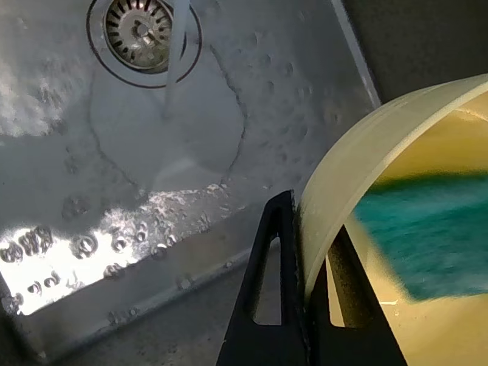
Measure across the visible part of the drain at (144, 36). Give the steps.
Actual span ≈ 6.4 cm
Endpoints: (105, 33), (169, 38)
Span in pixels = √((169 − 105)² + (38 − 33)²) = 64 px
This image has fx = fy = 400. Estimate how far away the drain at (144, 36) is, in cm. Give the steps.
Distance from the camera = focal length × actual span ÷ span in pixels = 400 × 6.4 ÷ 64 = 40.0 cm
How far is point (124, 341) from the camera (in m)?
0.38
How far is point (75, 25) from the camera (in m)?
0.39
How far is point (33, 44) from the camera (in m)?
0.37
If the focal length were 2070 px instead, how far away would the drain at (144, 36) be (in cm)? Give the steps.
Distance from the camera = focal length × actual span ÷ span in pixels = 2070 × 6.4 ÷ 64 = 207.0 cm
